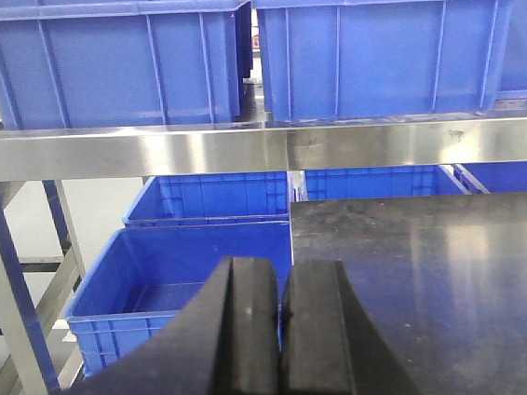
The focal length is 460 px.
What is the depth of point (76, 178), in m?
0.605
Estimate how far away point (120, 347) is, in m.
0.823
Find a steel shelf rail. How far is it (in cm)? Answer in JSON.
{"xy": [507, 134], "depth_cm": 58.8}
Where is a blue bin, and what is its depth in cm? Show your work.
Position in the image: (348, 51)
Edge pixels: (261, 56), (504, 45)
Span in the image = sqrt((504 - 261)^2 + (56 - 45)^2) = 243 px
True span: about 32.7 cm
Distance = focal length * true span / span in the image = 460 * 32.7 / 243 = 61.9 cm
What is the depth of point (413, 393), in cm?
7.1
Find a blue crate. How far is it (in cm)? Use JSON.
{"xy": [150, 270], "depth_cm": 110.6}
